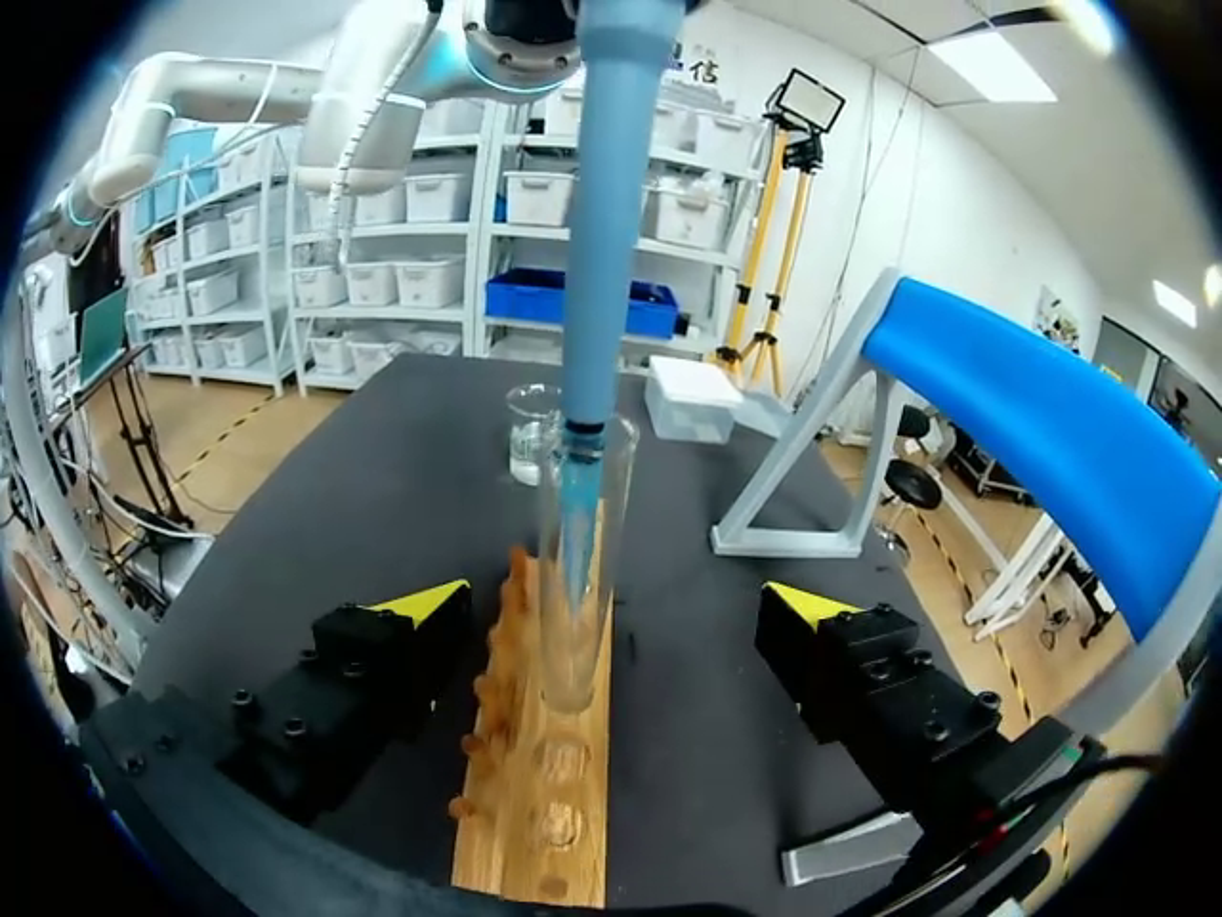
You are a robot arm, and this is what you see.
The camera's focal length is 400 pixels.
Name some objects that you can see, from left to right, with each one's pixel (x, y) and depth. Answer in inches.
- white storage bin: [314, 287], 60.4 in
- white storage bin: [331, 354], 71.4 in
- white storage bin: [367, 283], 62.3 in
- white storage bin: [390, 207], 56.7 in
- white storage bin: [430, 197], 56.0 in
- white storage bin: [436, 281], 63.0 in
- blue plastic bin: [520, 293], 62.8 in
- white storage bin: [533, 197], 55.0 in
- glass beaker: [533, 409], 14.6 in
- white storage bin: [562, 109], 47.8 in
- glass beaker: [585, 488], 3.2 in
- white storage bin: [673, 125], 50.5 in
- white storage bin: [684, 218], 57.0 in
- white storage bin: [697, 402], 19.1 in
- white storage bin: [726, 142], 51.4 in
- yellow tripod: [730, 358], 66.2 in
- yellow tripod: [764, 344], 73.5 in

